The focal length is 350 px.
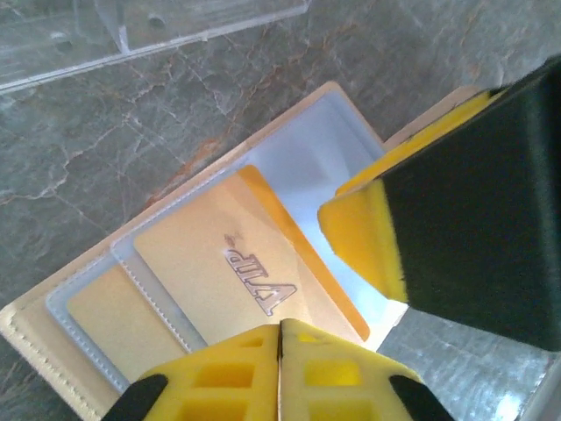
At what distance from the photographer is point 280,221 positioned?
5.52 inches

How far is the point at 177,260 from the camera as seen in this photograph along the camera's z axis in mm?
121

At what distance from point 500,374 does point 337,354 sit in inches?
6.20

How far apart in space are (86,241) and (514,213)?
121mm

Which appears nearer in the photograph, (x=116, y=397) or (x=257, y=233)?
(x=116, y=397)

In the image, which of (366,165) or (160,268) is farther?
(366,165)

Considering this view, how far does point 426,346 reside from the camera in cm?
16.1

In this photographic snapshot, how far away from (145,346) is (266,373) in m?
0.063

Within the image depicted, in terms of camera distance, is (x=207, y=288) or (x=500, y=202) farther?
(x=207, y=288)

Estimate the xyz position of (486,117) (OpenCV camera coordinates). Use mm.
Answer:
(42, -19, 68)

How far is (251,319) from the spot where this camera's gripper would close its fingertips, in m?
0.034

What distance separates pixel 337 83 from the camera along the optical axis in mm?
175

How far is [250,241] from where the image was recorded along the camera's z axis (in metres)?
0.133

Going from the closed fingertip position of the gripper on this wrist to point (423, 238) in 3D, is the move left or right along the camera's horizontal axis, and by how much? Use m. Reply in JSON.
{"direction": "right", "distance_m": 0.034}

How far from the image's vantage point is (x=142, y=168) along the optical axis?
127 millimetres

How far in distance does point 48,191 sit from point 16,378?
0.186 feet

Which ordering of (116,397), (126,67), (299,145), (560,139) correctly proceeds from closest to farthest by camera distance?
(560,139), (116,397), (126,67), (299,145)

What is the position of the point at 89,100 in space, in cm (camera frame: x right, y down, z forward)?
(-6.8, -4.0, 12.5)

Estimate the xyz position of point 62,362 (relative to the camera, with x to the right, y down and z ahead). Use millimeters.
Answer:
(-64, 45, 102)

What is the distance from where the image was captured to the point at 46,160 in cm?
11.5

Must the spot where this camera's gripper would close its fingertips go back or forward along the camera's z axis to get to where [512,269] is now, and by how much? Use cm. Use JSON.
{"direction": "back", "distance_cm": 1.9}

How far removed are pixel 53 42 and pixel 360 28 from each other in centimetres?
15.0

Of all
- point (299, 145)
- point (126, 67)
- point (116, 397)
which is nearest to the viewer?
point (116, 397)

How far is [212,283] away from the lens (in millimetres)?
124

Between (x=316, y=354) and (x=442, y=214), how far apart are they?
4.2cm

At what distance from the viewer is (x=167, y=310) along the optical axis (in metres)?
0.117

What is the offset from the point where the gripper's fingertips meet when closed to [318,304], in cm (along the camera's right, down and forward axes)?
(1.6, 0.2, 4.3)
